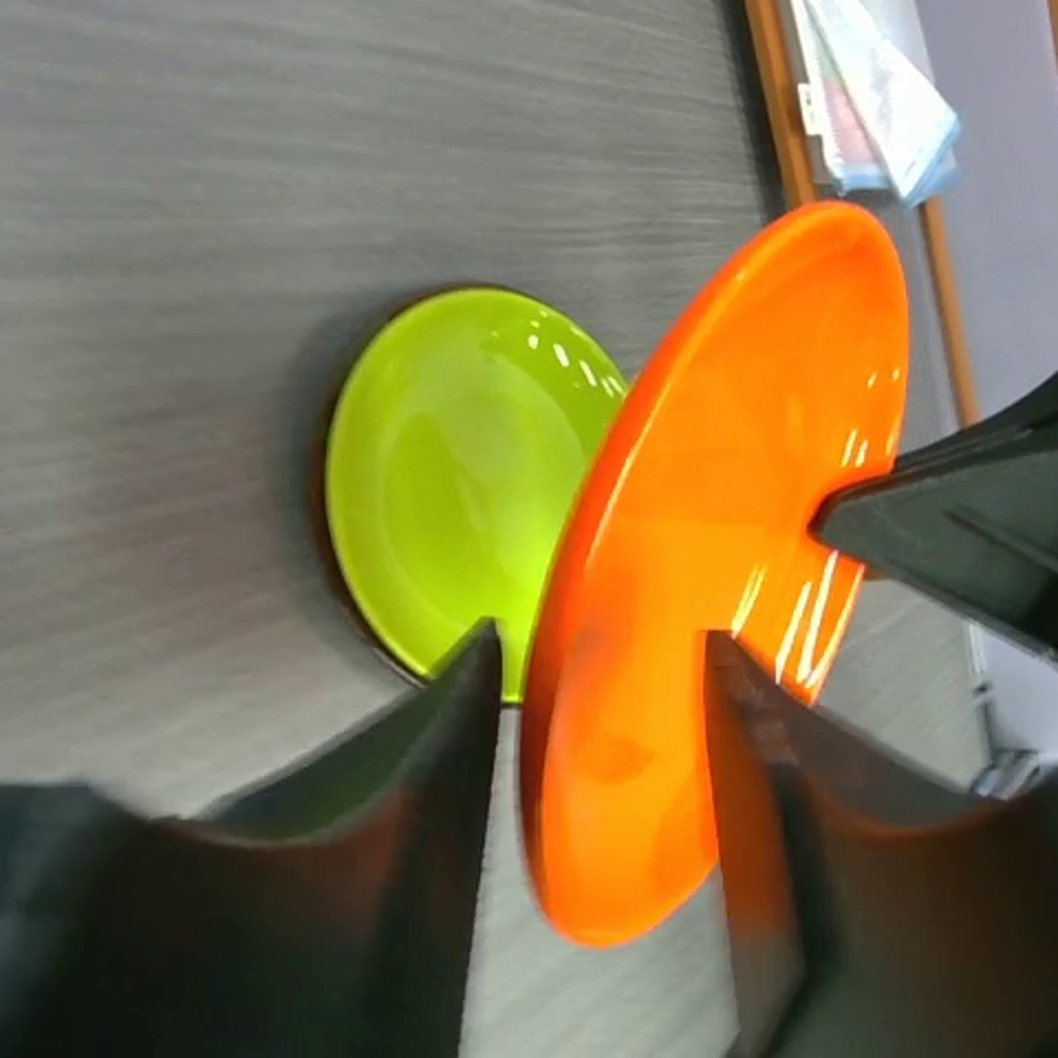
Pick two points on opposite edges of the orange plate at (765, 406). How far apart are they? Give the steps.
Physical span ≈ 14.0 cm
Edge pixels: (571, 936), (845, 205)
Apparent span = sqrt((845 - 571)^2 + (936 - 205)^2) = 781 px
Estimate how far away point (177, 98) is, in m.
0.26
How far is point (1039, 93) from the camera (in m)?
0.58
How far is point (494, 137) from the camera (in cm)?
35.2
